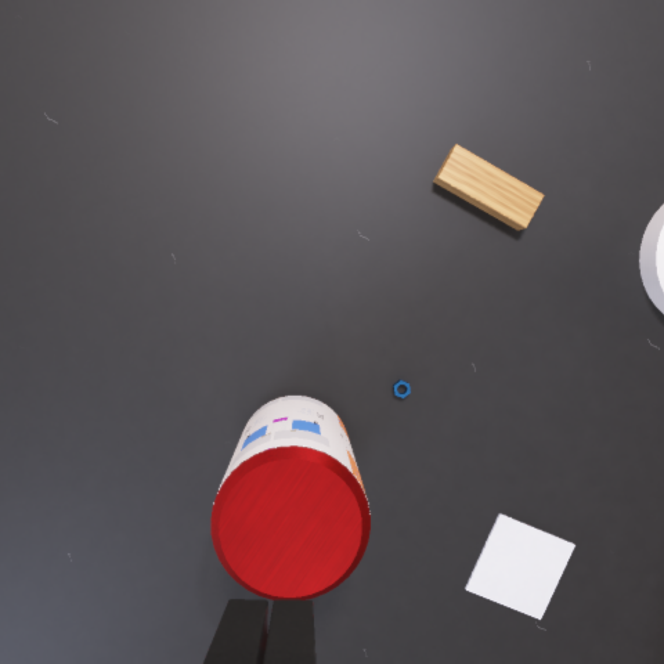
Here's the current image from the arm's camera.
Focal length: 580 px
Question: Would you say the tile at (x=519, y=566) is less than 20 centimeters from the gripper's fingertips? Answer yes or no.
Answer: No

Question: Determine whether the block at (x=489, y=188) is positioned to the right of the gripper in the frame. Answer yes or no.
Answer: Yes

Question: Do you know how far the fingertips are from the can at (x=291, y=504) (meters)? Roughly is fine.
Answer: 0.12 meters

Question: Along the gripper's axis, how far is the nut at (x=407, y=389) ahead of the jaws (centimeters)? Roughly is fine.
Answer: 24 centimeters

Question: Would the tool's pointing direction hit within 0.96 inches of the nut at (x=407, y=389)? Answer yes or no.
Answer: No

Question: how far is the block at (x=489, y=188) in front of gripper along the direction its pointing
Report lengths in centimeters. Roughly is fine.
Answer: 23 centimeters

